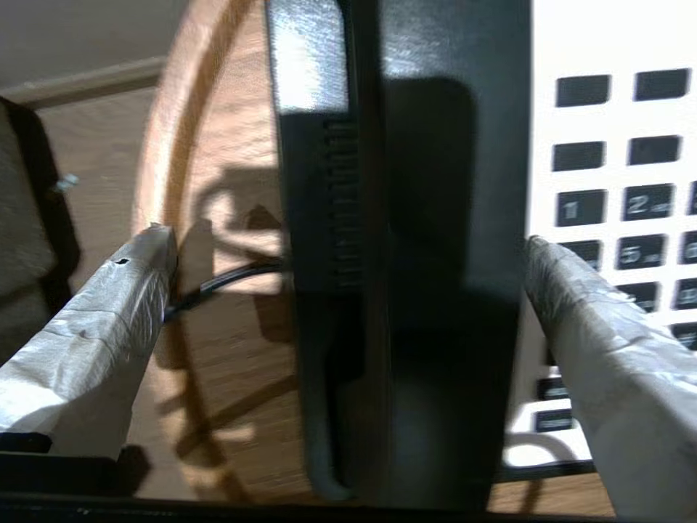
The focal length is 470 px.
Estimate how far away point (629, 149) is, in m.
0.13
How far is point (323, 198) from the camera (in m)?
0.13
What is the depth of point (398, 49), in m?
0.11
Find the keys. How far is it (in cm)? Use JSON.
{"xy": [660, 204], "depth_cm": 13.4}
